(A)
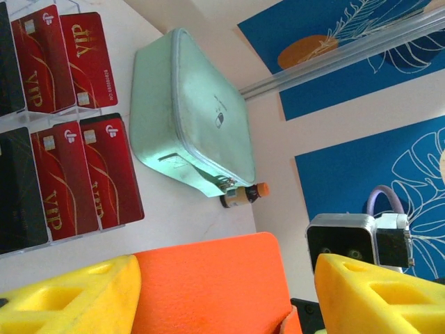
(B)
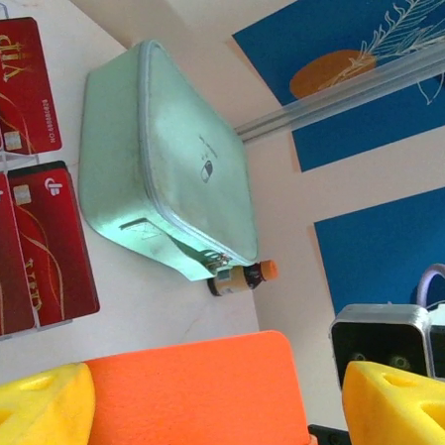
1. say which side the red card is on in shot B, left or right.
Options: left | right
left
